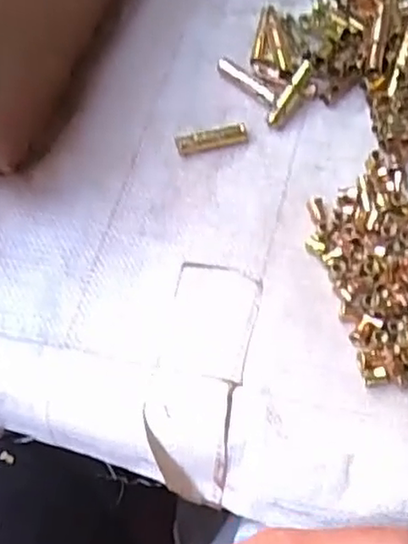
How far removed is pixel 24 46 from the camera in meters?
0.325

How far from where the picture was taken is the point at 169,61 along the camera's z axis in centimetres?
39.6

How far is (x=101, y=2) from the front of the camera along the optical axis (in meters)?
0.401

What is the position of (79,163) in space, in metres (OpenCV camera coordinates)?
(-0.068, -0.059, 0.369)

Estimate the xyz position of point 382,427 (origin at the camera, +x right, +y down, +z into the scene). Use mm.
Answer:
(84, 73, 293)

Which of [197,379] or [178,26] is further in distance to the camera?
[178,26]

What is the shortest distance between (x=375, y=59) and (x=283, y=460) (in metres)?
0.227

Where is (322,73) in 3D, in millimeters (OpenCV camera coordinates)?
(68, -113, 376)

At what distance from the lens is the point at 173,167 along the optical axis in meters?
0.364

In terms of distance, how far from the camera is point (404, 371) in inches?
11.86

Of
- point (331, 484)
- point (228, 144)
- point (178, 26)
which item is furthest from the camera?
point (178, 26)

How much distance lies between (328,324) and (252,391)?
52mm

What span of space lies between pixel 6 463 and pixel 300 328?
0.159 m

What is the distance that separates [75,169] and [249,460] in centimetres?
18.5

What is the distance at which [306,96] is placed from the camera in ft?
1.237

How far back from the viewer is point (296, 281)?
331 mm

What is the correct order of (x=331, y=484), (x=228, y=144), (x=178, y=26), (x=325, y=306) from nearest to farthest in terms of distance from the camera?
1. (x=331, y=484)
2. (x=325, y=306)
3. (x=228, y=144)
4. (x=178, y=26)

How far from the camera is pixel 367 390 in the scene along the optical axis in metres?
0.304

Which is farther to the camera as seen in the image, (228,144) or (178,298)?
(228,144)

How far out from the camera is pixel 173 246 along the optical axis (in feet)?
1.125

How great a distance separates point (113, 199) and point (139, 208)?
0.049 ft

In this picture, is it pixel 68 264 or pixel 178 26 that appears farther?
pixel 178 26

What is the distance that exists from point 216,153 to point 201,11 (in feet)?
0.331
